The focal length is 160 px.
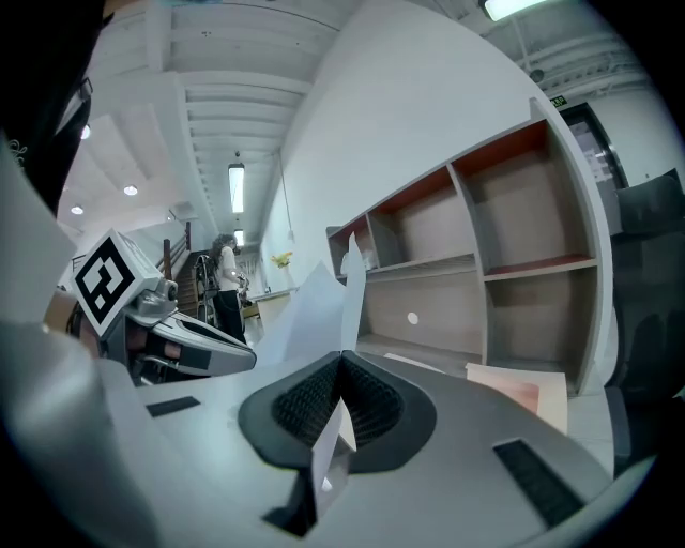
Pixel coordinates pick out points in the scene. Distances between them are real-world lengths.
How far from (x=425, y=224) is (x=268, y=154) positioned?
7.963ft

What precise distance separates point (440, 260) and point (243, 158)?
2.689 meters

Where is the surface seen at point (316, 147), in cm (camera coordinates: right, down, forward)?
(-19.0, -94.7, 103.5)

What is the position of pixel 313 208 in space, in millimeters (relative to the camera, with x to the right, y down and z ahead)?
(-227, -511, 1226)

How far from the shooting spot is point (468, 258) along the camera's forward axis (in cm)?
39.7

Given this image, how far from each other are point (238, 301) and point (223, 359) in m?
1.531

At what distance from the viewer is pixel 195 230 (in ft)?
10.445

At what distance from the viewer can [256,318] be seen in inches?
72.02

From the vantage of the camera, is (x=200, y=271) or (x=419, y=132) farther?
(x=200, y=271)

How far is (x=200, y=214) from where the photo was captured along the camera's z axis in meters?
2.478

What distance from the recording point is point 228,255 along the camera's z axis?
139.0 cm

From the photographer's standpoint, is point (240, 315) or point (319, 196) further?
point (240, 315)

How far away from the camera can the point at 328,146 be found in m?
0.905

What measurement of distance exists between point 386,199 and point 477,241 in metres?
0.289

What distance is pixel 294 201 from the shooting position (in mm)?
1548

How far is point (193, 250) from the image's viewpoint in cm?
320.8

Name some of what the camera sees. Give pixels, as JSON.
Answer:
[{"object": "sheet", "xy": [321, 306]}]

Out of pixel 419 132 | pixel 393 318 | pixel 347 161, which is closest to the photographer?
pixel 419 132
